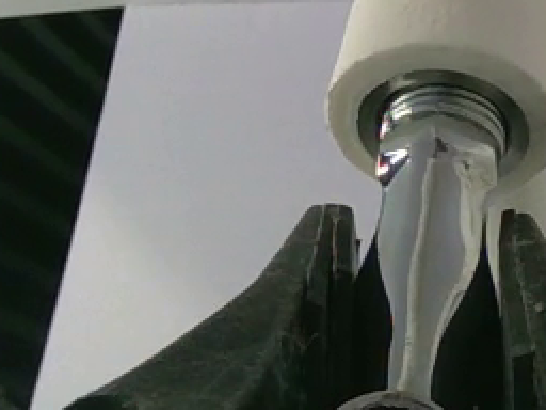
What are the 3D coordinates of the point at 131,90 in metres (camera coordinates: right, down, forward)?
(-0.141, -0.120, 0.999)

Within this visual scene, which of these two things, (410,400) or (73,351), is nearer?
(410,400)

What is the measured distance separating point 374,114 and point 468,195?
0.024 m

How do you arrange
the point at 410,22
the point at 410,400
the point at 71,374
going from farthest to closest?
the point at 71,374 → the point at 410,22 → the point at 410,400

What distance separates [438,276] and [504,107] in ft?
0.109

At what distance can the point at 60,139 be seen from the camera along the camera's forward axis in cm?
285.4

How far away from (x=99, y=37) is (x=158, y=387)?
2.950 metres

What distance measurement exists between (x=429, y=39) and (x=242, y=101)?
81.7cm

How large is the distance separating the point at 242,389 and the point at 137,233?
2.836 ft

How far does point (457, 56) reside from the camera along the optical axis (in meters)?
0.131

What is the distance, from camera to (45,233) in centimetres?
283.9

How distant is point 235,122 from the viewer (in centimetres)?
93.8

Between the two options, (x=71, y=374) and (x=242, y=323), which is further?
(x=71, y=374)

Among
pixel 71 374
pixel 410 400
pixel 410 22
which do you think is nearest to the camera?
pixel 410 400

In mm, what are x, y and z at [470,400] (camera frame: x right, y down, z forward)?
(25, 24, 115)

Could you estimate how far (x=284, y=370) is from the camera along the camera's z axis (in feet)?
0.289

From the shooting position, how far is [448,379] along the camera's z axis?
11.5 centimetres

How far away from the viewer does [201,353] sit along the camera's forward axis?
3.71 inches

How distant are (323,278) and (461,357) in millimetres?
20

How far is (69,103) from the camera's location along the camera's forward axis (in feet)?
9.424

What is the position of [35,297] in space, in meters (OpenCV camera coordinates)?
(-0.646, 0.252, 2.836)

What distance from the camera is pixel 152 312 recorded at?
0.904 m

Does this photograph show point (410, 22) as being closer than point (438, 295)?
No
